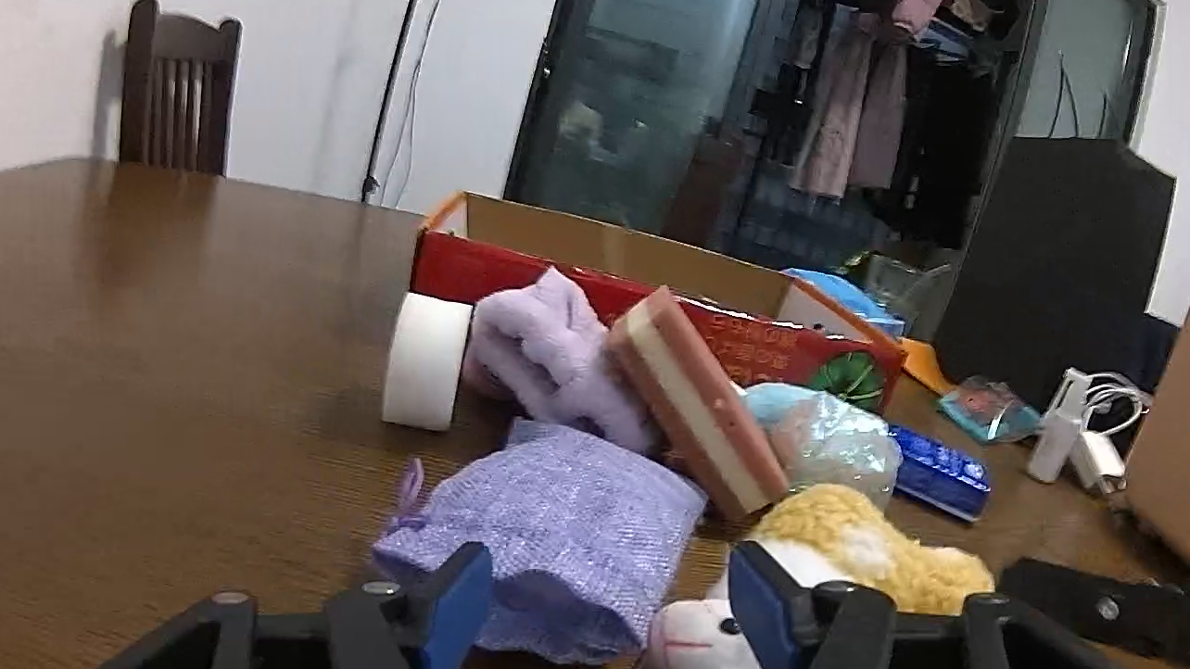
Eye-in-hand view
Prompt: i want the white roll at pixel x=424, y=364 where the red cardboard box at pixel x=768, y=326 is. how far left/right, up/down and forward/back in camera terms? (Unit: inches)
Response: 6.8 inches to the right, 1.1 inches up, 5.5 inches forward

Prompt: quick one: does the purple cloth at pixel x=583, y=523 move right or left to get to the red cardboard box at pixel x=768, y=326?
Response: Right

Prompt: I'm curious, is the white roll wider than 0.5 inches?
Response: Yes

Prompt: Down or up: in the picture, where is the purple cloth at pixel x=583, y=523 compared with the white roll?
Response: Down

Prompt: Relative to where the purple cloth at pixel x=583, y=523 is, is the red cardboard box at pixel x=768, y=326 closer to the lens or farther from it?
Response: Farther

